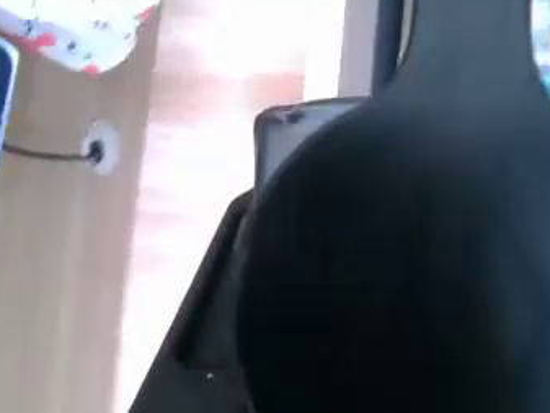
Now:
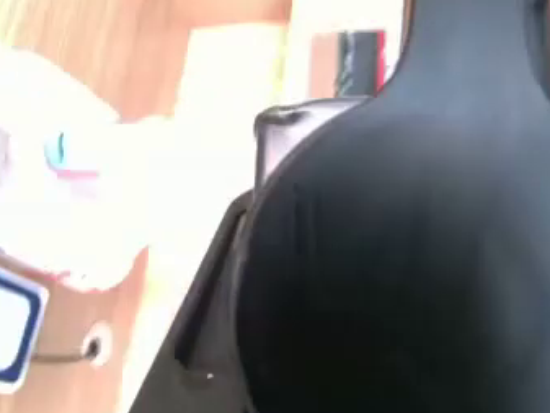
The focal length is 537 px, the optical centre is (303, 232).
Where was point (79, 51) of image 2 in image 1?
out of view
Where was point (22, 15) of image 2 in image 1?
out of view
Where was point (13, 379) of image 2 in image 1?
out of view
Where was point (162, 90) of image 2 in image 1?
out of view
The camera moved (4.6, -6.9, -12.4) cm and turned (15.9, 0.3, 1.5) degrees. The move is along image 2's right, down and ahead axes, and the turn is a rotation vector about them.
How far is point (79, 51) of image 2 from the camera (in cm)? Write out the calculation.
Same point in image 1: out of view, so can't triangulate
Depth ≈ 62.0 cm
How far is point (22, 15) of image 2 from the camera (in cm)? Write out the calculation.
Same point in image 1: out of view, so can't triangulate
Depth ≈ 54.1 cm
